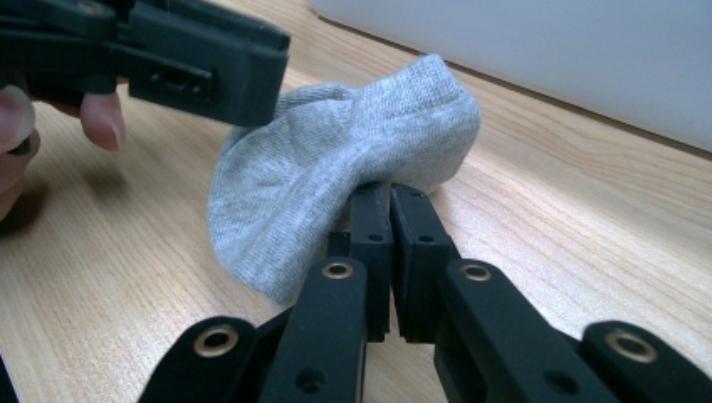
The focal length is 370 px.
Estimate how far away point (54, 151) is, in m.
0.18
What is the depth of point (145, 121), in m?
0.19
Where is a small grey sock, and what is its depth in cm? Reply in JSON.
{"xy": [365, 130], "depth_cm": 9.0}
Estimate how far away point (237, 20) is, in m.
0.12
